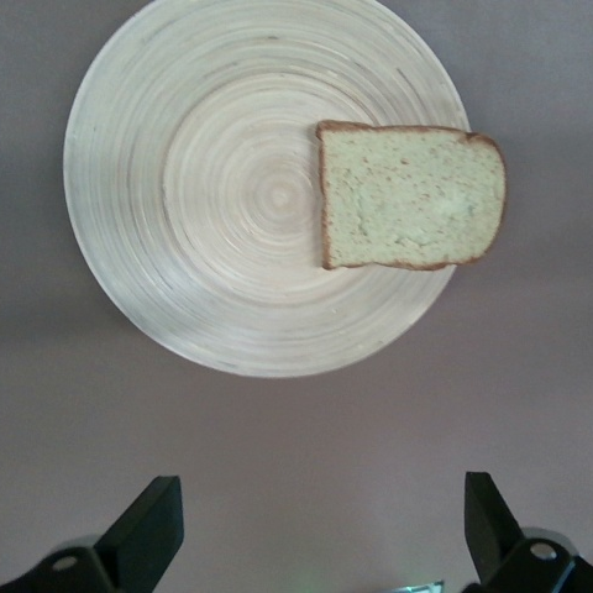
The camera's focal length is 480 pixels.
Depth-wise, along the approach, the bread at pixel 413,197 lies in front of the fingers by 9 inches.
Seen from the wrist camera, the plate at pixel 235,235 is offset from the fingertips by 4 inches to the left.
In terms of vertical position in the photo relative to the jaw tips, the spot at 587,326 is further up.
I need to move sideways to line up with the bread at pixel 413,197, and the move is 2 inches to the right.
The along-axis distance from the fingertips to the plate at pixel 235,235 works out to 9 inches.
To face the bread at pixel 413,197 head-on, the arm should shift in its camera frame up.
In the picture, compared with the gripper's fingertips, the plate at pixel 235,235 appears higher.
